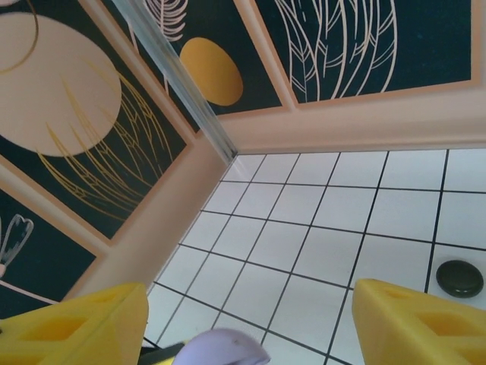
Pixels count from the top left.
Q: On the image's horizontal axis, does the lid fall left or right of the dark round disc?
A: Left.
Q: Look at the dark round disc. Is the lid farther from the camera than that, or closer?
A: Closer.
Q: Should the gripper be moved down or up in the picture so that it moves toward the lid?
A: Down.
